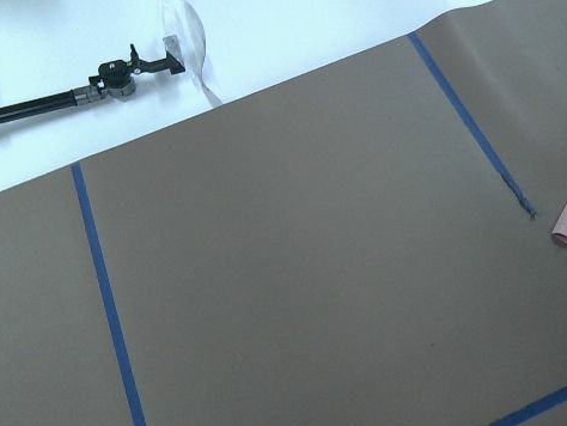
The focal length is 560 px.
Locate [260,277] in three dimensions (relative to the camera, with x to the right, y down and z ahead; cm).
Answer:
(-2.2, 6.1, 53.5)

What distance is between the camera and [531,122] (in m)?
0.567

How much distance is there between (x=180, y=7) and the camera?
0.812 metres

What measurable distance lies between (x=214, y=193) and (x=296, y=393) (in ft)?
0.699

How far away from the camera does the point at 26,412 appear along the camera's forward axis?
50.8 cm

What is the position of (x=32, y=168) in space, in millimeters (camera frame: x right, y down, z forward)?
(-323, -58, 731)

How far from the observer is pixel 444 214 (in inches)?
21.19

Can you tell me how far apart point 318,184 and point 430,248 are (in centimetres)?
12.7

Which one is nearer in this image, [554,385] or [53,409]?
[554,385]

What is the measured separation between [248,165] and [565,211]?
0.318 m

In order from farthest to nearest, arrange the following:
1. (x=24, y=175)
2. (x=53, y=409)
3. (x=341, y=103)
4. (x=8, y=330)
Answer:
1. (x=24, y=175)
2. (x=341, y=103)
3. (x=8, y=330)
4. (x=53, y=409)

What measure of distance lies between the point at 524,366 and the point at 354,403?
0.491 ft

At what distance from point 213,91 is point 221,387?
403 millimetres

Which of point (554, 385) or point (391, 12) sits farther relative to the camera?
point (391, 12)

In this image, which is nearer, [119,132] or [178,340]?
[178,340]

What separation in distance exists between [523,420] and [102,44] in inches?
27.98

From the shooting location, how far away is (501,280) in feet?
1.660

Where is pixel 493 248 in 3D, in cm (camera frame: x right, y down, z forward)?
(19.8, 3.3, 51.9)

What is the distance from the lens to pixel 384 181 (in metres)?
0.560

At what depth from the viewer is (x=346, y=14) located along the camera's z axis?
30.32 inches

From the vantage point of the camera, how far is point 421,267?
1.707ft

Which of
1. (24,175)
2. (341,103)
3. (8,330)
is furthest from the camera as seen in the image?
(24,175)

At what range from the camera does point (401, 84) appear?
0.604 meters
